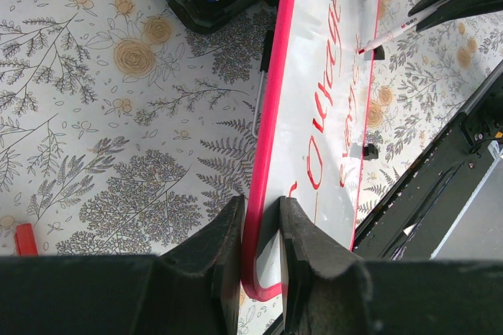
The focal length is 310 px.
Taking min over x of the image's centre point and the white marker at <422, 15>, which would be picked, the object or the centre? The centre.
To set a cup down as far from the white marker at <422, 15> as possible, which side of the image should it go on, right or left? Left.
